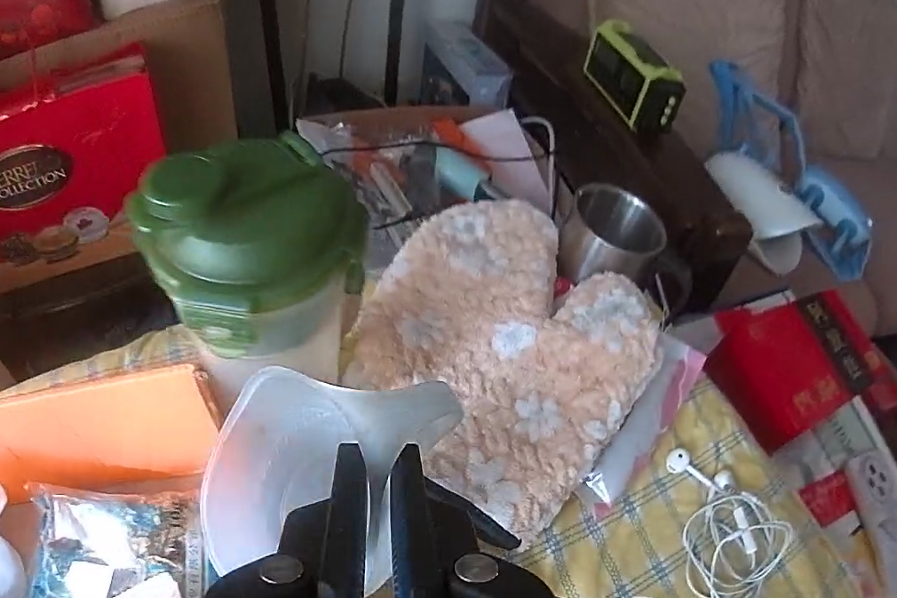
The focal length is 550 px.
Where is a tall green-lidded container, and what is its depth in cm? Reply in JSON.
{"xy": [253, 237], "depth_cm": 16.1}
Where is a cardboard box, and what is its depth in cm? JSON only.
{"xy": [184, 33], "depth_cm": 52.0}
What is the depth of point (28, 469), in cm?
24.4
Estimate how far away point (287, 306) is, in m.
0.170
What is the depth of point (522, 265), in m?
0.322
